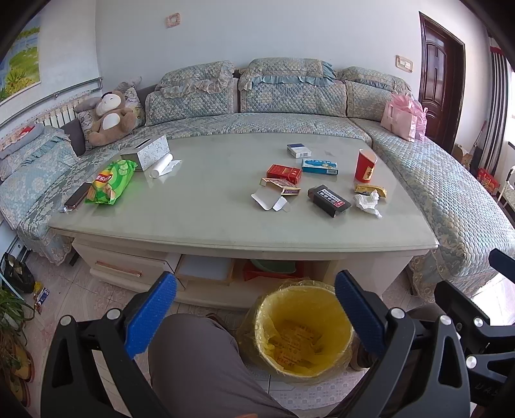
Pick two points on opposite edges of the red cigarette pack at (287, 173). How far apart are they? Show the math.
True size ~ 9.3 cm
Opposite edges: (268, 169), (300, 177)
Size in pixels = sqrt((300 - 268)**2 + (177 - 169)**2) = 33 px
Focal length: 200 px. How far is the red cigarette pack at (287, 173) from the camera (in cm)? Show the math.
Distance from the camera = focal length * true size / size in pixels = 200 * 9.3 / 33 = 56.4 cm
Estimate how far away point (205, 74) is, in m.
1.411
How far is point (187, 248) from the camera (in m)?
0.403
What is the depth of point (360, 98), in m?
1.315
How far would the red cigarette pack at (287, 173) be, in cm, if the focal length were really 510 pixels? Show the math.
Distance from the camera = focal length * true size / size in pixels = 510 * 9.3 / 33 = 143.7 cm
